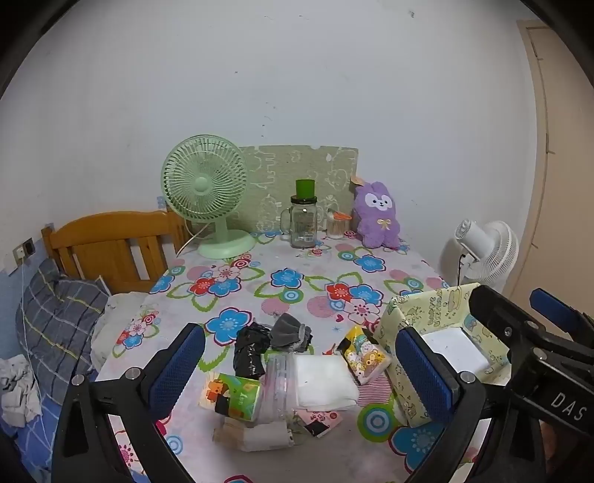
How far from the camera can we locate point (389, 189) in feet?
2.346

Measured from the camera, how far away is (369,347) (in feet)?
0.880

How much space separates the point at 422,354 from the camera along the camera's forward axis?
0.250 ft

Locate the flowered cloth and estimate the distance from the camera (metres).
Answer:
(297, 282), 0.488 metres

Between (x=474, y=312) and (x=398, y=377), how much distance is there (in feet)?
0.649

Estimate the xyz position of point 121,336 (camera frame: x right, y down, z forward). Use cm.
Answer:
(-32.8, 14.2, 31.1)

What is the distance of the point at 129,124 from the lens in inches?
20.29

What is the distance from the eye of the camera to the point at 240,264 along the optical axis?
56.0cm

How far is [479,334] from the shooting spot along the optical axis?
27.8cm

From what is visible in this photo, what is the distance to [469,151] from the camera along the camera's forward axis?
25.46 inches

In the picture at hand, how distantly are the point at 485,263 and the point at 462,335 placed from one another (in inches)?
20.60

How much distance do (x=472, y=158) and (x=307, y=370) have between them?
0.965 meters

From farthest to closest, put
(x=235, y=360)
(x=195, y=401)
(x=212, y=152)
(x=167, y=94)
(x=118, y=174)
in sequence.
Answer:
(x=118, y=174) → (x=167, y=94) → (x=212, y=152) → (x=235, y=360) → (x=195, y=401)

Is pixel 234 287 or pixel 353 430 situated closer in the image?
pixel 353 430

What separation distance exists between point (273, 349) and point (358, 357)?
0.127 meters

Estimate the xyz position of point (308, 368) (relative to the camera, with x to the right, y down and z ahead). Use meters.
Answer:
(0.011, 0.137, 0.265)

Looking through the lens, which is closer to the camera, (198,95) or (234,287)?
(234,287)

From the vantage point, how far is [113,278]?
74.2 cm
